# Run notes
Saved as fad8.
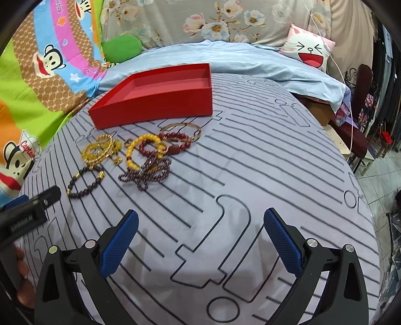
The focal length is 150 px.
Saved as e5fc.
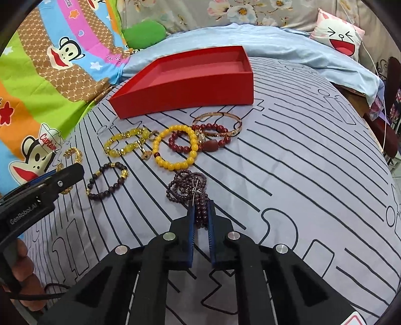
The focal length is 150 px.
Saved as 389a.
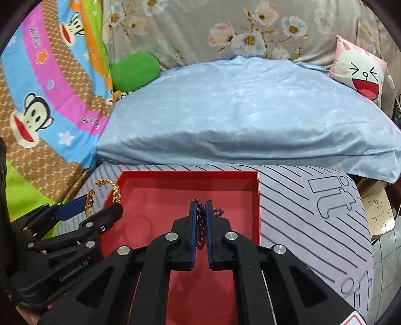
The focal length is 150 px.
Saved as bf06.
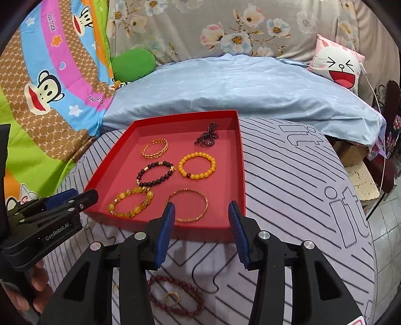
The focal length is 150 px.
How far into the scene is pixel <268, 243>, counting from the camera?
6.8cm.

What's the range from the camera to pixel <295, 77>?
54.1cm.

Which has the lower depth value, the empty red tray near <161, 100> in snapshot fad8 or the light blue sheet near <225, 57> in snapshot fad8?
The empty red tray.

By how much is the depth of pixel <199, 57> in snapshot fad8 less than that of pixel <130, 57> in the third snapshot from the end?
12.4cm.

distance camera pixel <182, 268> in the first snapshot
10.8cm.

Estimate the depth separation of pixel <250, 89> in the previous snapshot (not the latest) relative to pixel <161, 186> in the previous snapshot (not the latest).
18.0cm.

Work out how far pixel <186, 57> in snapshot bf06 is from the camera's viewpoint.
95.1cm.

